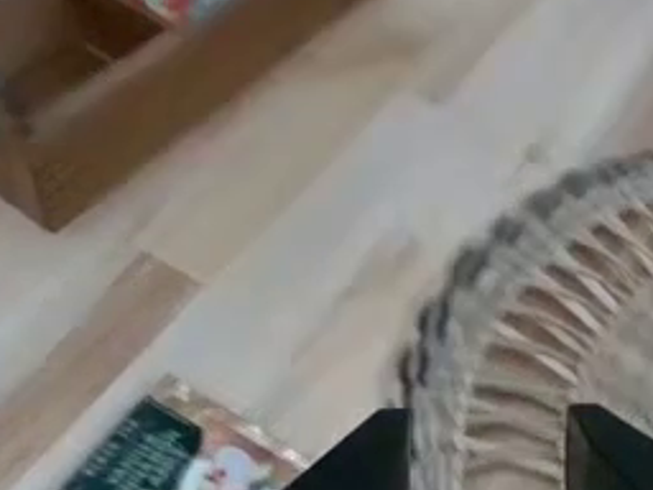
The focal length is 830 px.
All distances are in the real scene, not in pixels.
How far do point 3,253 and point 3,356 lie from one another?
1.77 inches

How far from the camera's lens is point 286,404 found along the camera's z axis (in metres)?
0.28

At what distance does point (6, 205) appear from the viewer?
0.33 metres

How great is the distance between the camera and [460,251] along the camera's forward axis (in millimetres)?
331

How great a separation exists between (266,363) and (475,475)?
0.08 m

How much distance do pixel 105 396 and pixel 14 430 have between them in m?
0.03

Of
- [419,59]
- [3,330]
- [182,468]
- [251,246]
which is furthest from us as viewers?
[419,59]

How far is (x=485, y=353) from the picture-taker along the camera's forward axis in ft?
0.97

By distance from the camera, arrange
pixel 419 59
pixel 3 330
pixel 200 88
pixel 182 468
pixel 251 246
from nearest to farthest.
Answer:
1. pixel 182 468
2. pixel 3 330
3. pixel 251 246
4. pixel 200 88
5. pixel 419 59

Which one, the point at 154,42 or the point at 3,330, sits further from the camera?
the point at 154,42

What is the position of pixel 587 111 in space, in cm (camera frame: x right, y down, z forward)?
(12.6, -6.4, 39.2)

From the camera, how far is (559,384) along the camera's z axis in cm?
29.0

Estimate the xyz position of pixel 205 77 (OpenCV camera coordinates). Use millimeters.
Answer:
(-50, -70, 363)

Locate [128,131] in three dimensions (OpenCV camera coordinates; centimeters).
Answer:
(-7.7, -4.4, 34.1)

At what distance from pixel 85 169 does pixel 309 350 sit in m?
0.11

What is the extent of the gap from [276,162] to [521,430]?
0.504ft

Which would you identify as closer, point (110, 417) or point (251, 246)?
point (110, 417)

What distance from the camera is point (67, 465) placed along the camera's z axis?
0.868ft

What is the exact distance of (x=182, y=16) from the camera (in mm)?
358

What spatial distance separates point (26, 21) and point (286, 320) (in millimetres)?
178

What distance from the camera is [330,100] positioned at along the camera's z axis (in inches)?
15.07

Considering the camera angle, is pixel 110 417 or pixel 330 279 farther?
pixel 330 279

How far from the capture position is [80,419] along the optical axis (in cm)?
27.6
